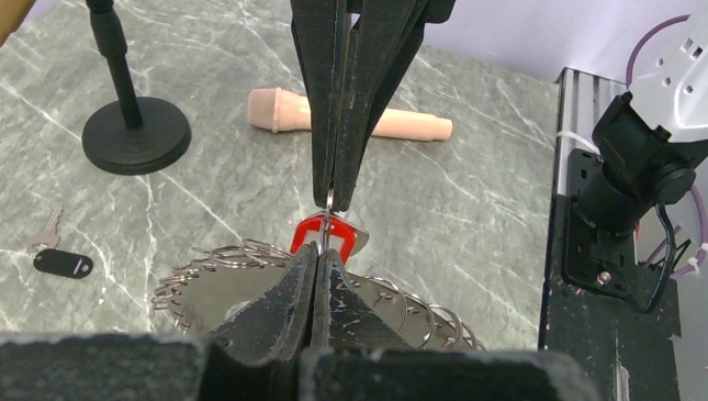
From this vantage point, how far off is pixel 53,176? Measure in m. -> 0.461 m
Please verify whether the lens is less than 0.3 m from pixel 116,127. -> No
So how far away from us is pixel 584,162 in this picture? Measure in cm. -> 57.0 cm
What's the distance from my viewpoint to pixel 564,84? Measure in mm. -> 688 mm
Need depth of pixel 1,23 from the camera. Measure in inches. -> 14.2 in
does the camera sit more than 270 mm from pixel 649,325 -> Yes
